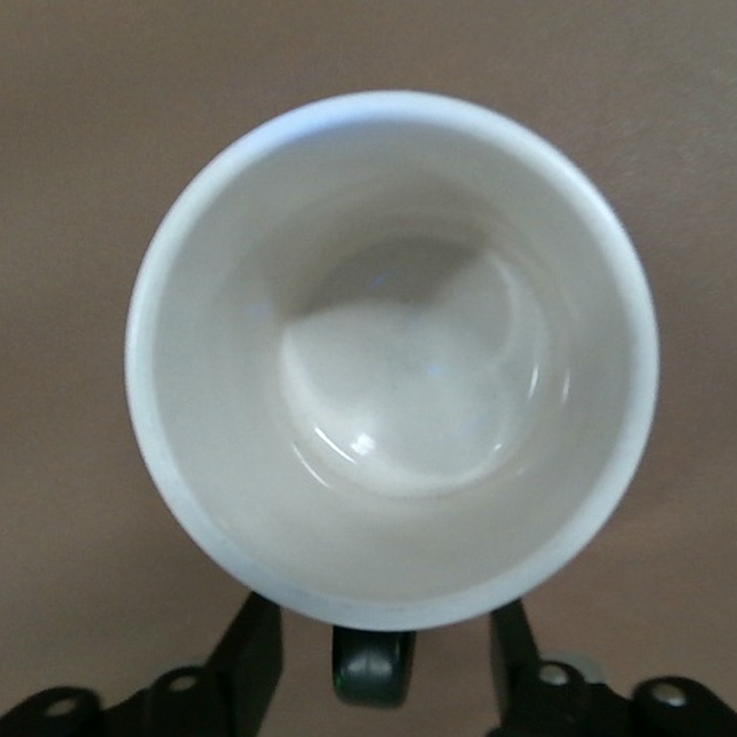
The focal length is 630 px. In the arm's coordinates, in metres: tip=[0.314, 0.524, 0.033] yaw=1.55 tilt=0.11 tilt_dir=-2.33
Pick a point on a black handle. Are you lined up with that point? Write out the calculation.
Black handle: at (372, 668)
Spot straight below the gripper: (384, 615)
Offset right in the picture ≈ 0.000 m
Offset up in the picture ≈ -0.003 m
Picture right, in the arm's axes = (cos(yaw), sin(yaw)) = (cos(1.55), sin(1.55)) = (0.021, 1.000)
Picture up, in the arm's axes = (-sin(yaw), cos(yaw)) = (-1.000, 0.021)
Move = offset right · picture right + offset up · picture up = 0.000 · (0.021, 1.000) + (-0.003) · (-1.000, 0.021) = (0.003, 0.000) m
Target = tip + move = (0.314, 0.524) + (0.003, 0.000) = (0.317, 0.524) m
Length of the move = √(0.003² + 0.000²) = 0.003 m
Lined up (within 0.02 m)? 0.003 < 0.02, so yes
